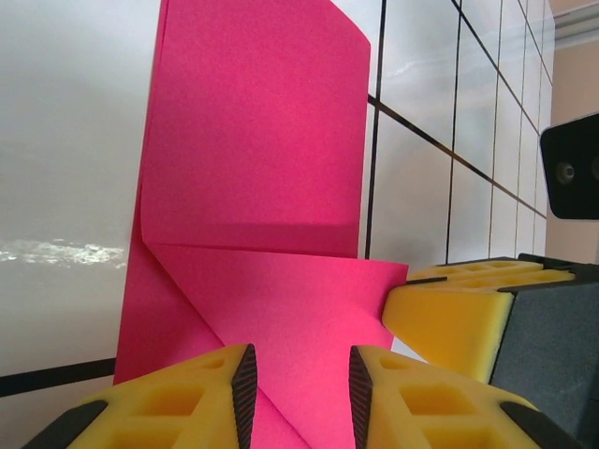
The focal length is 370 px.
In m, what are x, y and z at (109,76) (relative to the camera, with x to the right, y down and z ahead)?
(-0.043, -0.034, 0.084)

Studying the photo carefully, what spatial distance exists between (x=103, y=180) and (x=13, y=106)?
0.02 metres

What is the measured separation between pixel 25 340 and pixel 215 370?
0.04m

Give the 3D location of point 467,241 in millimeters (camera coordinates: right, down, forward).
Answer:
(125, 11, 272)

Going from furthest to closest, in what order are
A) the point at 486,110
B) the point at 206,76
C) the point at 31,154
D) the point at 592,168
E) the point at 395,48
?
the point at 486,110 → the point at 395,48 → the point at 592,168 → the point at 206,76 → the point at 31,154

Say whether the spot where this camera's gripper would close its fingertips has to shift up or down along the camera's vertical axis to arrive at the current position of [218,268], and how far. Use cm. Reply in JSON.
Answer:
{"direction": "up", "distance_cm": 2.2}

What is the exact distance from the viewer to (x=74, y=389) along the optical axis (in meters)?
0.08

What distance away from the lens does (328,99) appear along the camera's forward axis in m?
0.14

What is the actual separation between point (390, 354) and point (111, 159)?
78 mm

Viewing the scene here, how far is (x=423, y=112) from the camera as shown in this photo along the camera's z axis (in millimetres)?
210

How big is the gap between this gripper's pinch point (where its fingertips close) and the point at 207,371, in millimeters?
27

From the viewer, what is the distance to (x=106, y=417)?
60mm

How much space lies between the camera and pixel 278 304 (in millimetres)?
118

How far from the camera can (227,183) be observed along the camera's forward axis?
109mm

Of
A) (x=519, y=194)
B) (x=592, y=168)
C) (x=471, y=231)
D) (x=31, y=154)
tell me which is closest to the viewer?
(x=31, y=154)

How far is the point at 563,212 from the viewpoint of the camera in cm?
16.3

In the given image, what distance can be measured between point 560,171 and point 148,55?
0.547 ft

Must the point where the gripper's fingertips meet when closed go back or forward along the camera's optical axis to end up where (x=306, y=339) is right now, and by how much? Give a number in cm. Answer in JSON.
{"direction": "forward", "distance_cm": 3.4}

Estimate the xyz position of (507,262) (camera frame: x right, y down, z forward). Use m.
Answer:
(0.091, 0.016, 0.160)

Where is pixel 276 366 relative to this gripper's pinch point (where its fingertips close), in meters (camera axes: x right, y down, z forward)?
(-0.008, 0.012, 0.028)

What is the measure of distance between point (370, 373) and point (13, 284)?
0.07 metres

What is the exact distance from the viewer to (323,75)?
0.463ft

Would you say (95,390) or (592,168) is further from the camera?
(592,168)

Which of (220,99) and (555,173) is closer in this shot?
(220,99)

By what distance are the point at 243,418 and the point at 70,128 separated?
0.07 metres

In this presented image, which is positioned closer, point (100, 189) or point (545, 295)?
point (100, 189)

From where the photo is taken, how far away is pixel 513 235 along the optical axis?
0.39 meters
